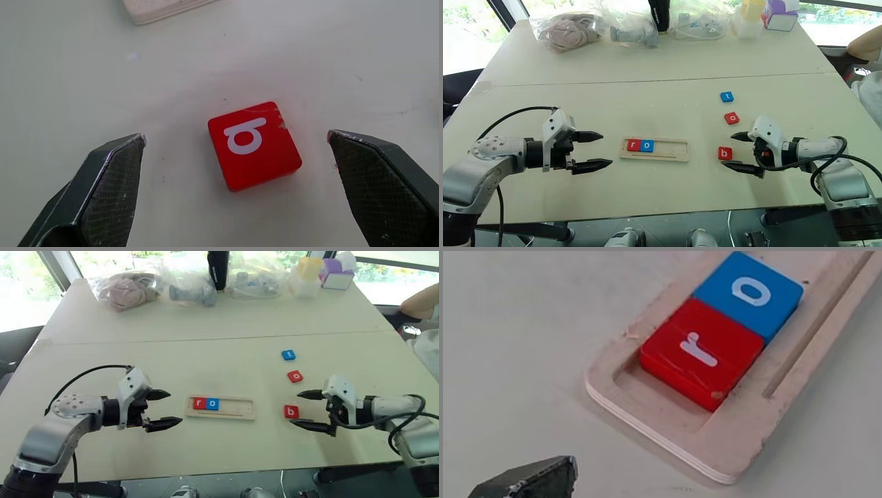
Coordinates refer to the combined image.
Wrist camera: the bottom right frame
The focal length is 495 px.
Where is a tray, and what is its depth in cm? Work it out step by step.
Location: (801, 311)
Endpoints: (691, 262), (825, 354)
Size in the image = √((825 − 691)² + (354 − 262)²) = 163 px
Physical size ≈ 6.2 cm
Depth = focal length × physical size / size in the image = 495 × 6.2 / 163 = 18.8 cm
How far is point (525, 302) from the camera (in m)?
0.17
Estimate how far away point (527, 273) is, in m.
0.18
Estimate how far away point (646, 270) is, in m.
0.19
